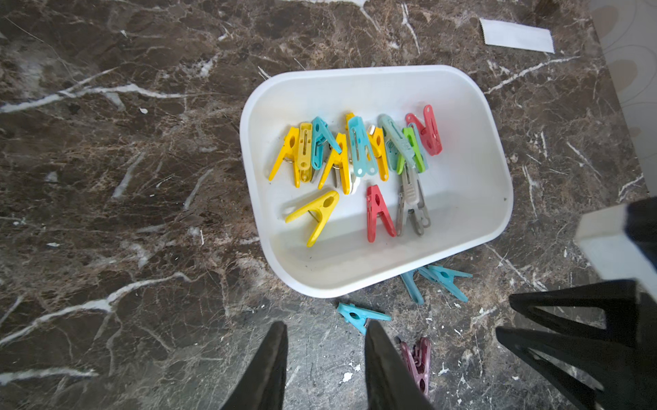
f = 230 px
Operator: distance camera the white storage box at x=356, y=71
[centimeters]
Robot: ~19.3 centimetres.
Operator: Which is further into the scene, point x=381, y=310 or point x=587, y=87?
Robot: Point x=587, y=87.
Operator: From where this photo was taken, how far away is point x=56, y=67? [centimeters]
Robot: ~19.2 centimetres.
